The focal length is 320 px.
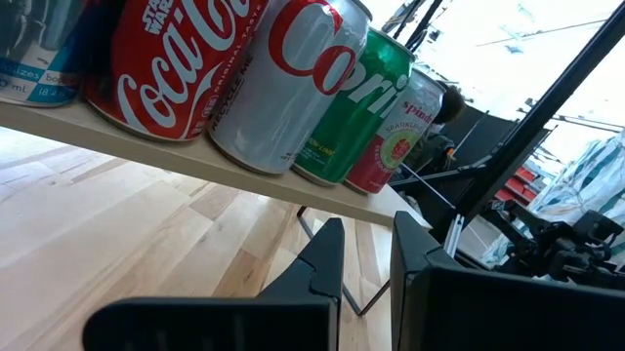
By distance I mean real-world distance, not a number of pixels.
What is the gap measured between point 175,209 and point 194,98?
248mm

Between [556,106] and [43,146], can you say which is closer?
[43,146]

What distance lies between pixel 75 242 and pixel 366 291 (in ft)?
1.175

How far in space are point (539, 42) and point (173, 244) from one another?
17.340 ft

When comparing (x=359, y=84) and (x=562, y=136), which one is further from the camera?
(x=562, y=136)

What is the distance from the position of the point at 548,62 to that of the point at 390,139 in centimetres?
514.0

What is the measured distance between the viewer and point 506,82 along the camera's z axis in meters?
4.405

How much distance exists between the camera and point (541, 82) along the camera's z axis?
4222 millimetres

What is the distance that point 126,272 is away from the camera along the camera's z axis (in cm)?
27.4

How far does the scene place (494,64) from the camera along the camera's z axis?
174.73 inches

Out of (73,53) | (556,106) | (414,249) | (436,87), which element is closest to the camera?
(414,249)

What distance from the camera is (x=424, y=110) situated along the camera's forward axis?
28.5cm

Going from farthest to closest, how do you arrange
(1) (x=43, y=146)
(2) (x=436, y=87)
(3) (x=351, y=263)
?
(3) (x=351, y=263) > (1) (x=43, y=146) > (2) (x=436, y=87)

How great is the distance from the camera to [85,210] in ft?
0.997

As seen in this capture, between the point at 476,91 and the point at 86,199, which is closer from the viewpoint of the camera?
the point at 86,199

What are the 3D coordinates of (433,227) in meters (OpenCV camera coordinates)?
(0.303, 0.127, 0.807)

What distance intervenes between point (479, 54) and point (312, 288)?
5.328 meters

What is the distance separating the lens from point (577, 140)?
4.044 metres

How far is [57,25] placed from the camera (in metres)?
0.130

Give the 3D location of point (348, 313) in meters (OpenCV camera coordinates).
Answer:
(0.042, 0.168, 0.391)

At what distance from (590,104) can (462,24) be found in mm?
1950

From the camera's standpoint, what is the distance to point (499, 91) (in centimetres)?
445.2

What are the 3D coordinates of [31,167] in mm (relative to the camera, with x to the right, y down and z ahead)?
(-280, -11, 310)
